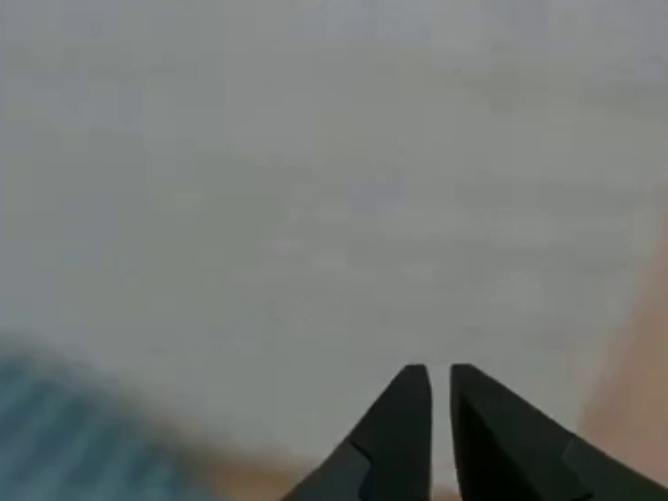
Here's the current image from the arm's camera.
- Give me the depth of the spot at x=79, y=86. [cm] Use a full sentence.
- In camera coordinates, the spot at x=79, y=86 has a depth of 14.5 cm.
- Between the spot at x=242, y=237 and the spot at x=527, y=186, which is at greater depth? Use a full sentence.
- Of the spot at x=242, y=237 and the spot at x=527, y=186, the more distant from the viewpoint is the spot at x=242, y=237.
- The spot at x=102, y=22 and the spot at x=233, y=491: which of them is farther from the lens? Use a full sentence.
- When the spot at x=102, y=22 and the spot at x=233, y=491 are compared by camera distance, the farther is the spot at x=233, y=491.
